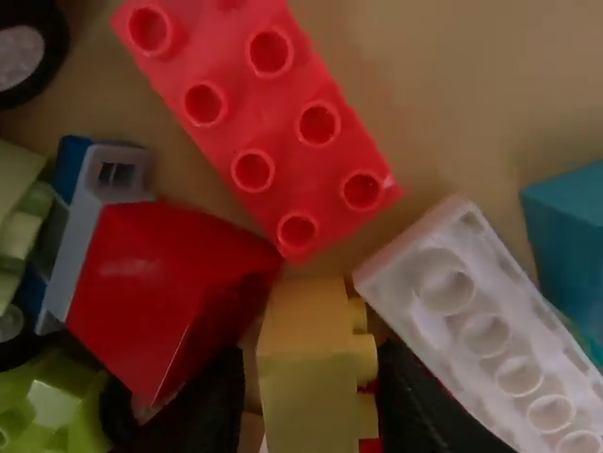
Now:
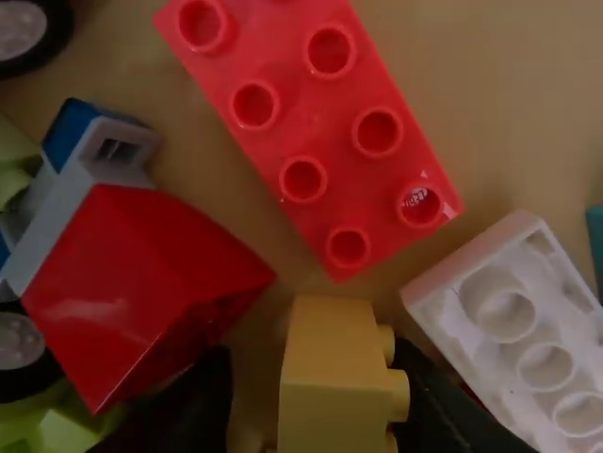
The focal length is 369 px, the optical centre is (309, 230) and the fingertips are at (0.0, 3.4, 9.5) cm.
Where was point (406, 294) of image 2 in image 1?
[356, 275]
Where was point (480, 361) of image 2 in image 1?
[428, 334]
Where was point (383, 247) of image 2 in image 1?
[330, 230]
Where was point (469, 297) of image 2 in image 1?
[414, 275]
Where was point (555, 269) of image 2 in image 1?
[489, 246]
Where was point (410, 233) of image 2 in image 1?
[354, 216]
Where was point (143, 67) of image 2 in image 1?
[122, 83]
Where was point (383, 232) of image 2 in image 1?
[329, 216]
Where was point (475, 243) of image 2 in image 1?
[415, 226]
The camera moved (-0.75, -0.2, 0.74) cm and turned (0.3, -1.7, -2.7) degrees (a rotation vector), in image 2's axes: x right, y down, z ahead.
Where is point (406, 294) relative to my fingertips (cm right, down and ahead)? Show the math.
In image 1: (356, 275)
Lens distortion: small
Corrected for the turn = (356, 275) rotated by (-0.3, 1.7, 2.7) degrees = (365, 280)
Disparity in x = 365 − 406 = -41 px
Pixels from centre = 365 − 309 = 56 px
Depth = (focal length × move right − pixels from centre × move ahead) / disparity = (369 × (-0.75) − 56 × 0.74) / (-41) = (-276.75 − 41.44) / (-41) = -318.19 / (-41) = 7.8 cm
Right of the camera = (x − centre x) × depth / focal length = (406 − 309) × 7.8 / 369 = 2.1 cm
Down from the camera = (y − centre y) × depth / focal length = (294 − 230) × 7.8 / 369 = 1.4 cm
From the fingertips = (right, down, depth) − fingertips = (2.1, 1.4, 7.8) − (0.0, 3.4, 9.5) = (2.1, -2.0, -1.7) cm
Is that point where the fingertips would close? no
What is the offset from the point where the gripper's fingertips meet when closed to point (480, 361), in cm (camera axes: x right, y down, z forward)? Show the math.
In image 1: (428, 334)
Lens distortion: small
Corrected for the turn = (428, 334) rotated by (-0.3, 1.7, 2.7) degrees = (435, 343)
Disparity in x = 435 − 480 = -45 px
Pixels from centre = 435 − 309 = 126 px
Depth = (focal length × move right − pixels from centre × move ahead) / disparity = (369 × (-0.75) − 126 × 0.74) / (-45) = (-276.75 − 93.24) / (-45) = -369.99 / (-45) = 8.2 cm
Right of the camera = (x − centre x) × depth / focal length = (480 − 309) × 8.2 / 369 = 3.8 cm
Down from the camera = (y − centre y) × depth / focal length = (361 − 230) × 8.2 / 369 = 2.9 cm
From the fingertips = (right, down, depth) − fingertips = (3.8, 2.9, 8.2) − (0.0, 3.4, 9.5) = (3.8, -0.5, -1.3) cm
Is that point where the fingertips would close? maybe
